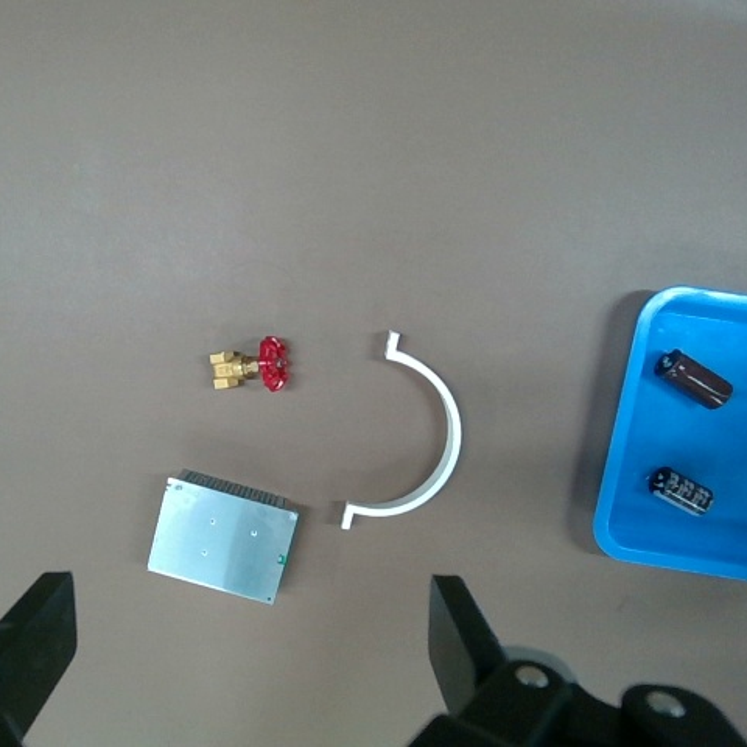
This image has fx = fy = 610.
**Question:** In this picture, the white curved clip at 438,478 is left of the gripper or right?
**Answer:** Right.

**Question:** How much further along its pointing direction must the tool tip go to reach the level of the white curved clip at 438,478? [centimeters]
**Answer:** 41 cm.

